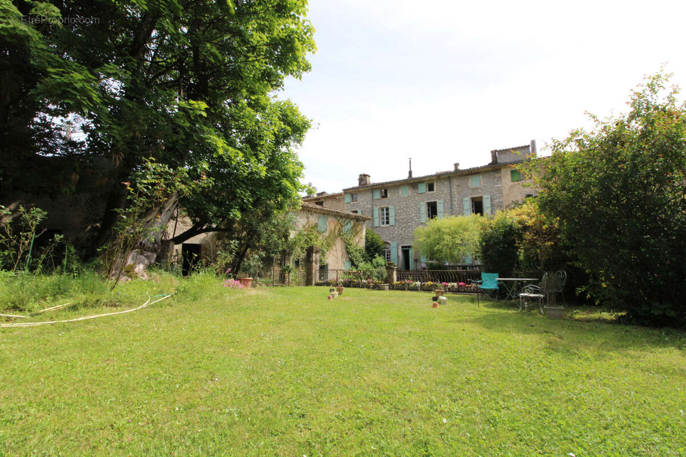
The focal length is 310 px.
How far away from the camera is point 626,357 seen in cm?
384

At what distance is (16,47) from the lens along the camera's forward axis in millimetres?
7301

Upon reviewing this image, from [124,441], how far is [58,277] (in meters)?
5.63

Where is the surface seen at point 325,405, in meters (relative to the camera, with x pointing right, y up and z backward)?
(-0.14, -1.43, -2.51)

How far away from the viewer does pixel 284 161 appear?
40.0ft

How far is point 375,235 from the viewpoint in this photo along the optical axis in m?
25.4

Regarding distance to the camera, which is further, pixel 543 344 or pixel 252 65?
pixel 252 65

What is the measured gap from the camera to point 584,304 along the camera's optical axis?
8891 millimetres

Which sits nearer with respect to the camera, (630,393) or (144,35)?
(630,393)

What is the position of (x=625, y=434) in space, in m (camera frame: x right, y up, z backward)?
(1.96, -1.44, -2.17)

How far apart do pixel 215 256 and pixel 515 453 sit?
1474 cm

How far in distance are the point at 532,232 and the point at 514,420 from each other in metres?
8.79

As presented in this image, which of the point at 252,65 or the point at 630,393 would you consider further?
the point at 252,65

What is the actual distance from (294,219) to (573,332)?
1235cm

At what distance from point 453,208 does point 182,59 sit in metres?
19.8

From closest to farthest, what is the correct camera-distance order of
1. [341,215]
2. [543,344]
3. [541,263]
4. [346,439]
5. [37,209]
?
1. [346,439]
2. [543,344]
3. [37,209]
4. [541,263]
5. [341,215]

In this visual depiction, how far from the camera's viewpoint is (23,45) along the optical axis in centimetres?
683

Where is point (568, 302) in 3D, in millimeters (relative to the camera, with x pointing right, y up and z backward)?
(6745, -2214, -9336)

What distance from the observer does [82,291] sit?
5.86 meters

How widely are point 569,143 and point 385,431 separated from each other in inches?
289

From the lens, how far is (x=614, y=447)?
6.67ft

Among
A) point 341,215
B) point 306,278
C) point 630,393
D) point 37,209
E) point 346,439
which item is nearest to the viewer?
point 346,439

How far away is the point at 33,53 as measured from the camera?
19.3 feet
